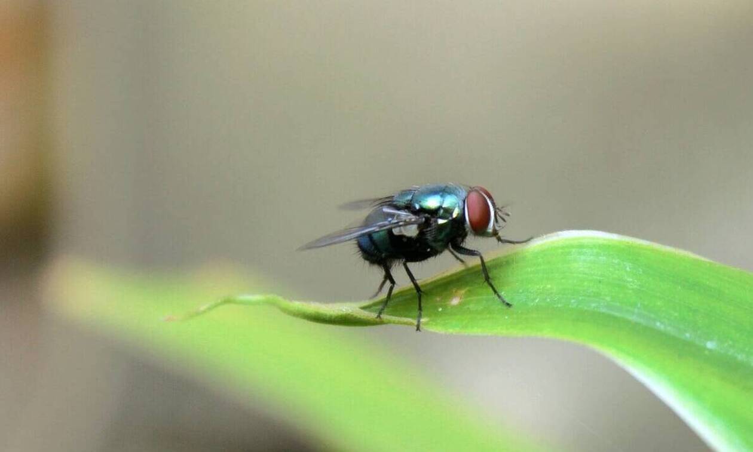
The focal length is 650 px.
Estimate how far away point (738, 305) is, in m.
0.022
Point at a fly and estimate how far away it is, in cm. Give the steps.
Position in the image: (422, 231)
Edge pixels: (303, 249), (508, 215)
Size in pixels = √((508 - 303)² + (249 - 215)²) = 208 px
True size ≈ 1.1 cm
Distance from the camera = focal length × true size / size in pixels = 650 × 1.1 / 208 = 3.4 cm
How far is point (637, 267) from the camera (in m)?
0.024
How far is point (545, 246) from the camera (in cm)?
2.6
